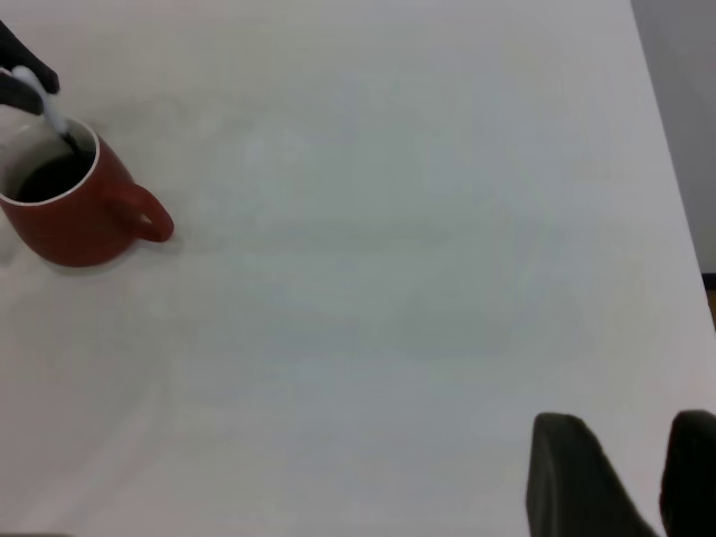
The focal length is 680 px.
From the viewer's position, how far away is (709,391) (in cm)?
48.7

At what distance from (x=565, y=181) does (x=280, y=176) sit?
9.65 inches

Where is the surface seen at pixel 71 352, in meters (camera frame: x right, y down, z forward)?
(-0.211, 0.059, 0.516)

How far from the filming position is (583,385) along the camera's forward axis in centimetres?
49.1

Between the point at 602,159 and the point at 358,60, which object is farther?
the point at 358,60

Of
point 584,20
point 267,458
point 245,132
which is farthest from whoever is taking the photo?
point 584,20

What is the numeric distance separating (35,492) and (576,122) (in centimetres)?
52.6

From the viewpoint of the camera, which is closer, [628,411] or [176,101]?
[628,411]

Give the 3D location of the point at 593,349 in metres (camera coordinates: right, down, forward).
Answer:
(0.178, 0.056, 0.505)

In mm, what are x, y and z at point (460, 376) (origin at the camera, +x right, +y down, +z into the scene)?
(79, 75, 497)

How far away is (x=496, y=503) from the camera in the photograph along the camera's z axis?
452mm

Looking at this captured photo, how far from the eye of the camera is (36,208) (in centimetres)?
49.3

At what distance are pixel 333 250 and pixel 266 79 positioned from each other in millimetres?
204

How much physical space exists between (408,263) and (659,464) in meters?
0.228

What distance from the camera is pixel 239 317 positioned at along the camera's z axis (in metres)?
0.527

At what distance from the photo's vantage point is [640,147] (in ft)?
1.971

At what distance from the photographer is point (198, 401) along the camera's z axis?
1.618 ft

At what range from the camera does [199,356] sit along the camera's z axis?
511mm

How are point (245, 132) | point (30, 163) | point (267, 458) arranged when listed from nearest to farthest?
point (267, 458) < point (30, 163) < point (245, 132)

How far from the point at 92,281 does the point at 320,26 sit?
0.341 m

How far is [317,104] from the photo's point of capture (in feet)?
2.085

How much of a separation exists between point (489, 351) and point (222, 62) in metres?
0.385

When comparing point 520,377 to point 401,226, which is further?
point 401,226
